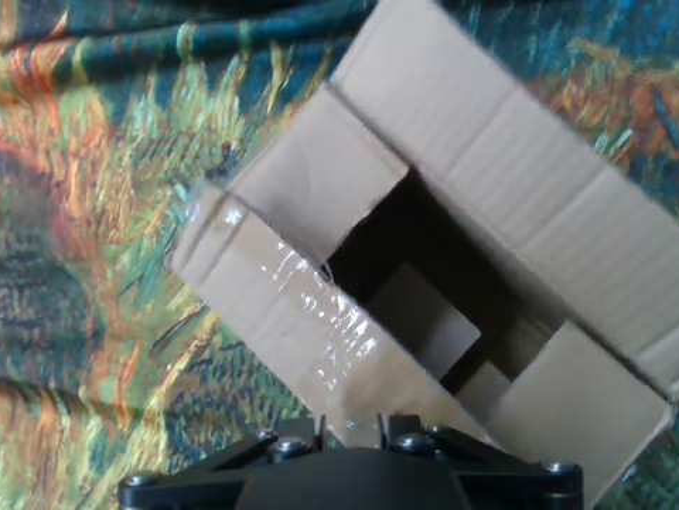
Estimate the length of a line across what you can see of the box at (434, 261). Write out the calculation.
Actual span ≈ 20.2 cm
Edge pixels: (286, 132), (644, 445)
Apparent span = √((644 - 286)² + (445 - 132)²) = 476 px
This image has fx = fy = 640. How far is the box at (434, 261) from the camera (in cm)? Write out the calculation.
Depth = focal length × actual span / apparent span = 640 × 20.2 / 476 = 27.2 cm
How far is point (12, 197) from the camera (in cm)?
44.7
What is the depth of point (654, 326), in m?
0.257
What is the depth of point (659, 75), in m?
0.412
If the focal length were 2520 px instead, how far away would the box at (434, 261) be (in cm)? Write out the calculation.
Depth = focal length × actual span / apparent span = 2520 × 20.2 / 476 = 106.9 cm
